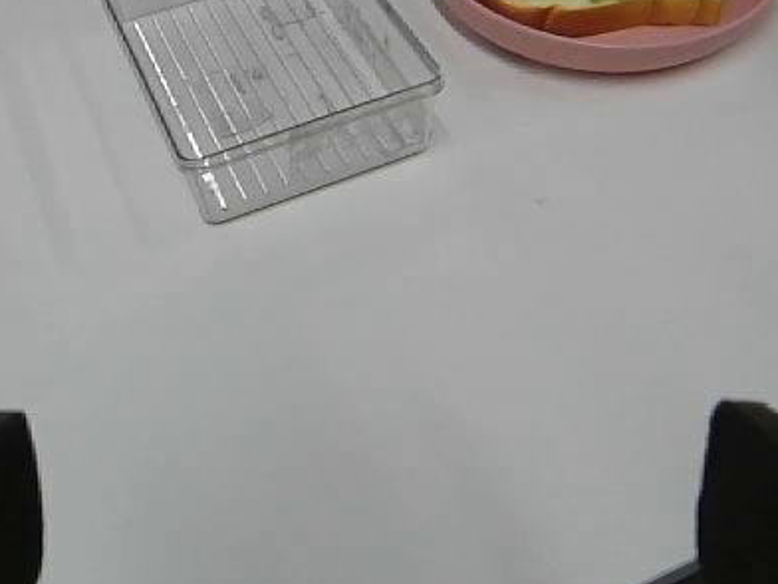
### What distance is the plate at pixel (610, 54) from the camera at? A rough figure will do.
Around 51 cm.

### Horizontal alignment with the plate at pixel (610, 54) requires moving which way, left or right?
I'm going with right.

